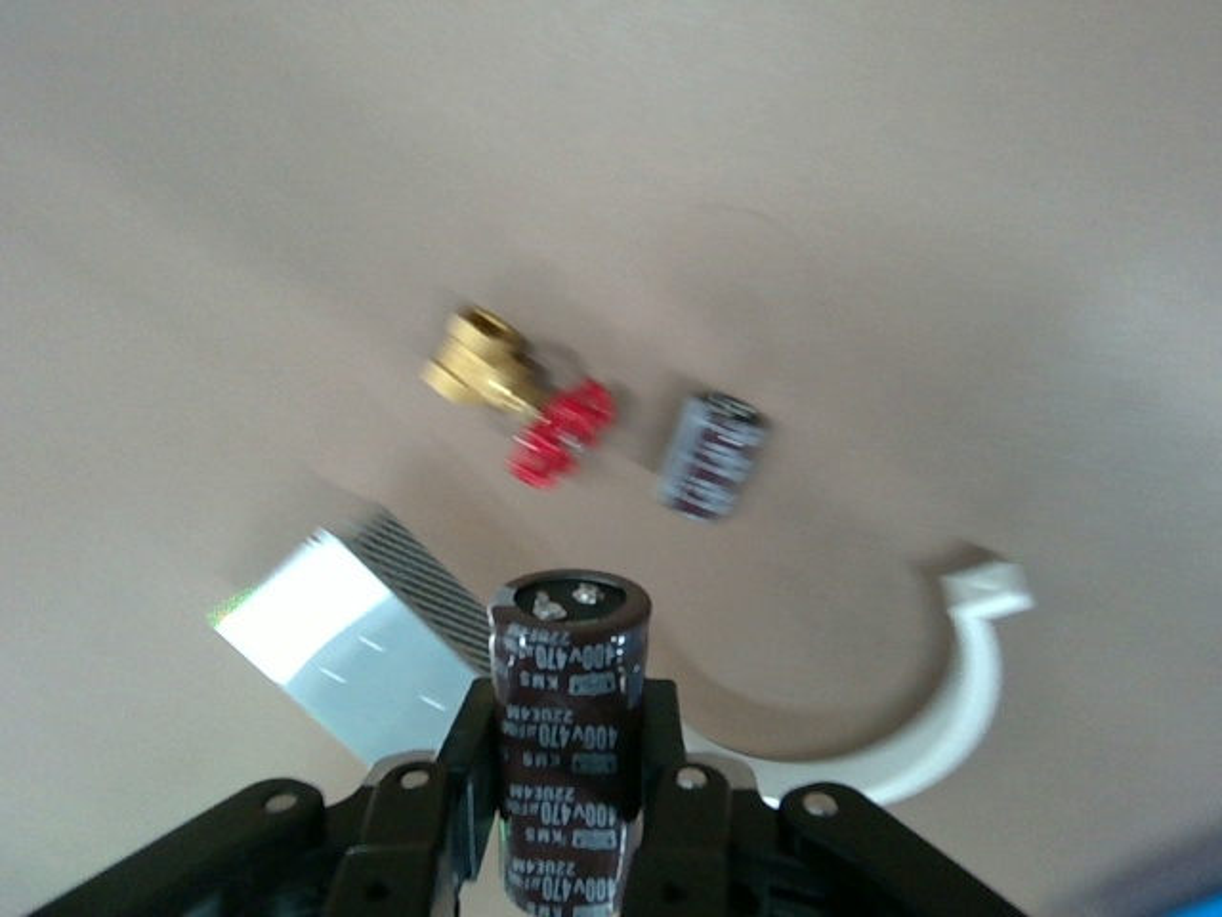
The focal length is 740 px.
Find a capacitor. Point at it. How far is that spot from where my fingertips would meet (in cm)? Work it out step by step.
Where the fingertips would meet: at (570, 746), depth ≈ 16.4 cm
Capacitor: at (569, 629), depth ≈ 12.4 cm
Ahead = object depth - fingertip depth = 12.4 - 16.4 = -4.0 cm
Right of the fingertips ≈ 0.2 cm
Down from the fingertips ≈ -3.5 cm
Straight-line distance = √(ahead² + right² + down²) = √((-4.0)² + 0.2² + (-3.5)²) = 5.3 cm
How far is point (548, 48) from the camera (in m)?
0.27
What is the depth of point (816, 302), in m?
0.29
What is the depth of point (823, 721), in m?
0.37
